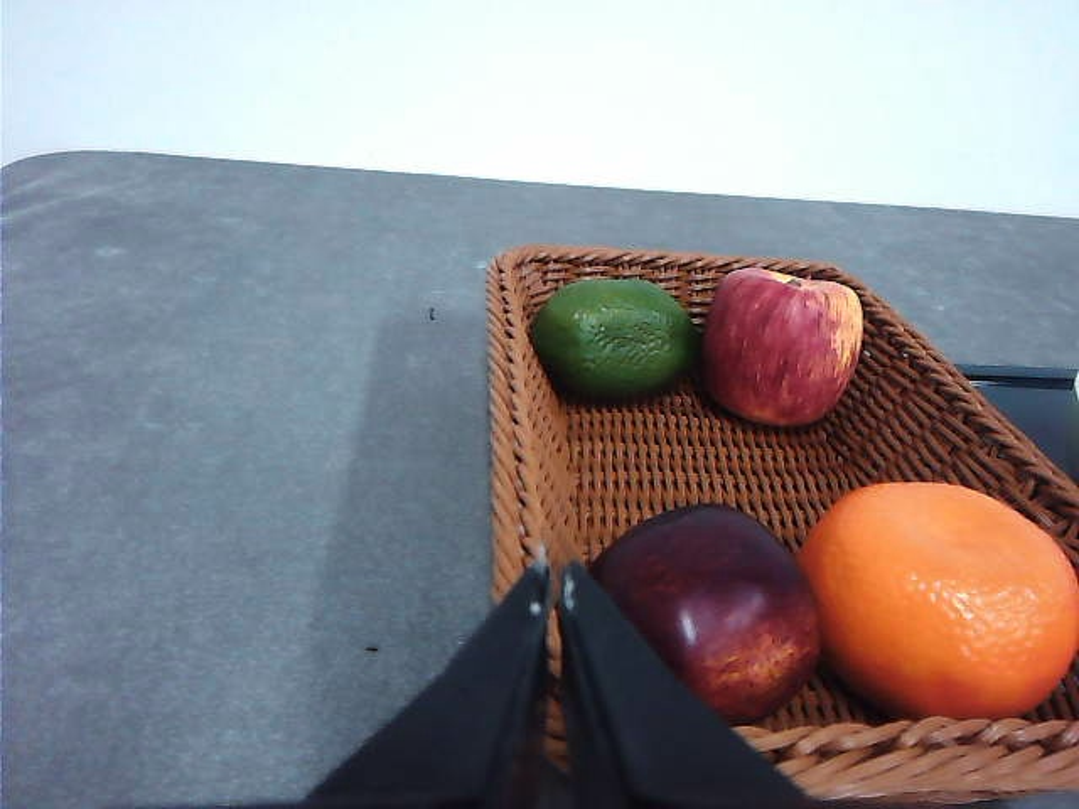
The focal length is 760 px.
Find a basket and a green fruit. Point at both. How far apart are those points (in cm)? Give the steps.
Basket: at (525, 439), depth ≈ 25.0 cm
Green fruit: at (616, 337), depth ≈ 34.7 cm
Gap across the image ≈ 5.5 cm
Depth gap = 34.7 - 25.0 = 9.7 cm
Straight-line distance = √(gap across the image² + depth gap²) = √(5.5² + 9.7²) = 11.2 cm
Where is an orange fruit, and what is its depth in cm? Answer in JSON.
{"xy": [943, 597], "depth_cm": 20.7}
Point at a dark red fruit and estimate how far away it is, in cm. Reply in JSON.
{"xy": [717, 609], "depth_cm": 19.3}
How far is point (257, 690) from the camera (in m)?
0.23
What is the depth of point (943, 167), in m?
0.73
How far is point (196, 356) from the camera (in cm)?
38.8
